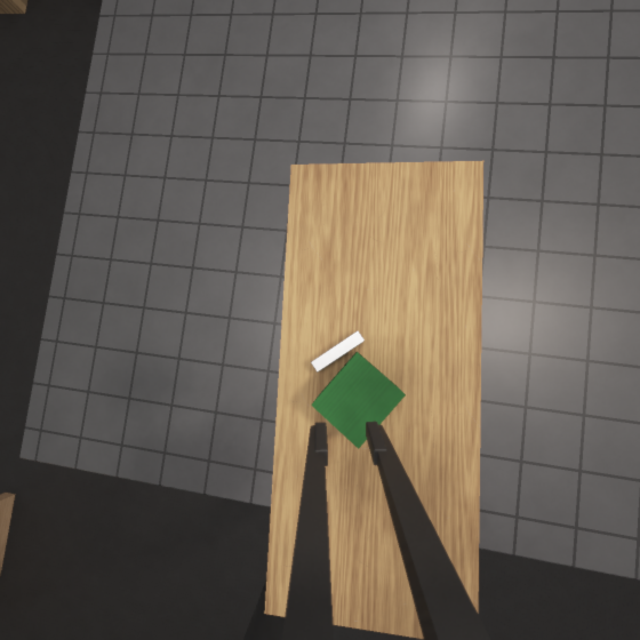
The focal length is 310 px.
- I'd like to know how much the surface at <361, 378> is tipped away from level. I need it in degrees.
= 0
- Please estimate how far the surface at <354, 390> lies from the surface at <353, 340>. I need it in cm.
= 6.1
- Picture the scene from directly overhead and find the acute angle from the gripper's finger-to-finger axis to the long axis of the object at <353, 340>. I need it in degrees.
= 33
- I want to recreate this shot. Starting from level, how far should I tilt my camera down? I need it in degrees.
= 82
